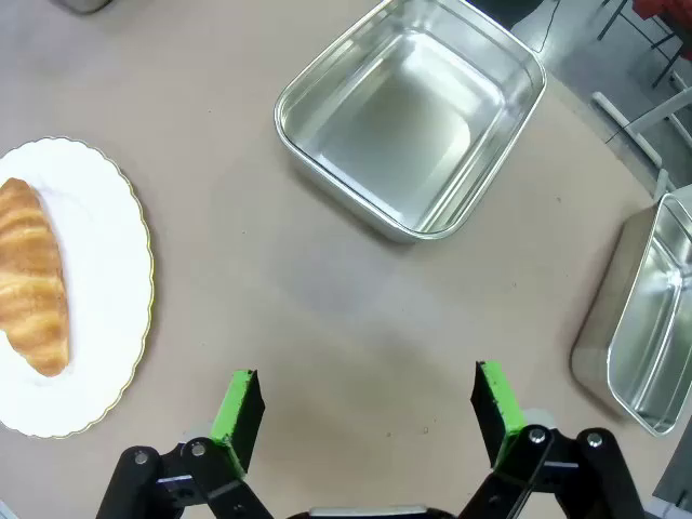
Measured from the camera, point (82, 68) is 253 mm away.
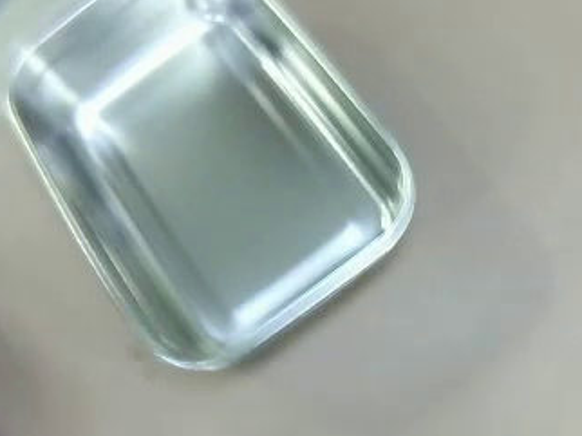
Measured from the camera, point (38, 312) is 325 mm away.
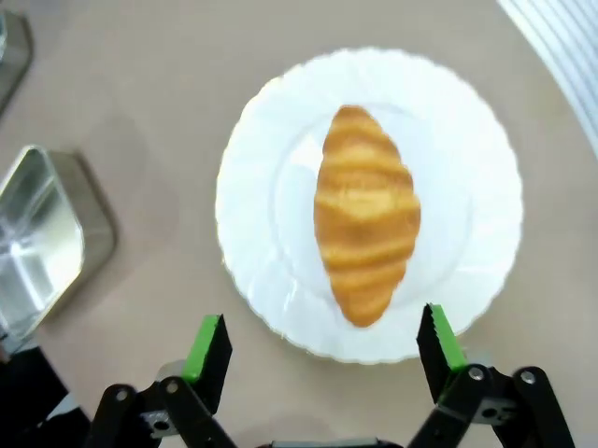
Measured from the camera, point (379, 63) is 215 mm away.
